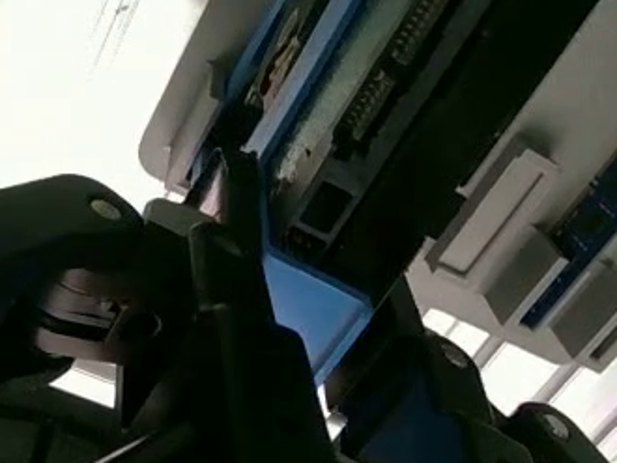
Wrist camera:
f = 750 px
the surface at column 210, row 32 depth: 0.26 metres
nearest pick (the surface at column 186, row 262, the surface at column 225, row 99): the surface at column 186, row 262
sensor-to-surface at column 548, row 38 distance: 0.11 metres
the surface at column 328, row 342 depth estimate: 0.13 metres
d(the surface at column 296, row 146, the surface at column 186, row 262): 0.03 metres
